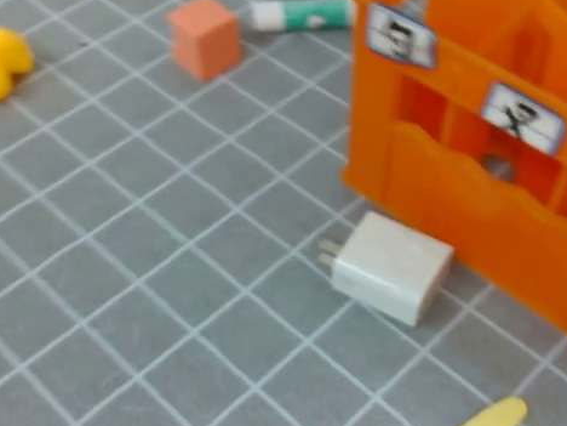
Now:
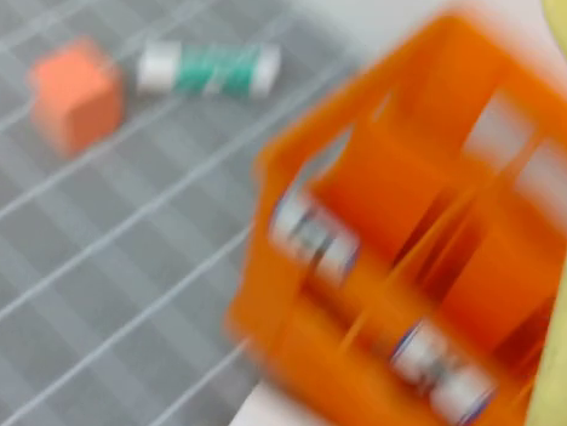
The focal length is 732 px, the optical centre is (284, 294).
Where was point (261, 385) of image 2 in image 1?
[375, 212]
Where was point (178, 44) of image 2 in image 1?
[281, 1]
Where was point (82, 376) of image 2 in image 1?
[231, 220]
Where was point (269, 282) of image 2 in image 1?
[374, 115]
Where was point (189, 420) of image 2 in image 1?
[319, 246]
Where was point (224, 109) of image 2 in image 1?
[324, 36]
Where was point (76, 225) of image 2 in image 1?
[215, 122]
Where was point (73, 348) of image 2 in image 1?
[222, 203]
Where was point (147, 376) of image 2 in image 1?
[281, 218]
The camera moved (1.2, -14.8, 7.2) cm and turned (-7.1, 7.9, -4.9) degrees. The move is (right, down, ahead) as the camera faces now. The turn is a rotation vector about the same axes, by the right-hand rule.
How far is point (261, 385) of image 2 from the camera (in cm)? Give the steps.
In image 1: (375, 212)
Lens distortion: small
With the camera's turn undone = (375, 212) rotated by (7.1, -7.9, 4.9) degrees = (285, 123)
Shift in y = 123 − 385 = -262 px
Pixels from centre = 123 − 294 = -171 px
Depth = (focal length × move down − pixels from centre × move ahead) ÷ shift = (732 × (-14.8) − (-171) × 7.2) ÷ (-262) = (-10833.6 − (-1231.2)) ÷ (-262) = -9602.4 ÷ (-262) = 36.7 cm
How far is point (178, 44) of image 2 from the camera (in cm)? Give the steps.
In image 1: (281, 1)
Lens distortion: small
With the camera's turn undone = (281, 1) rotated by (7.1, -7.9, 4.9) degrees = (207, -117)
Shift in y = -117 − 44 = -161 px
Pixels from centre = -117 − 294 = -411 px
Depth = (focal length × move down − pixels from centre × move ahead) ÷ shift = (732 × (-14.8) − (-411) × 7.2) ÷ (-161) = (-10833.6 − (-2959.2)) ÷ (-161) = -7874.4 ÷ (-161) = 48.9 cm
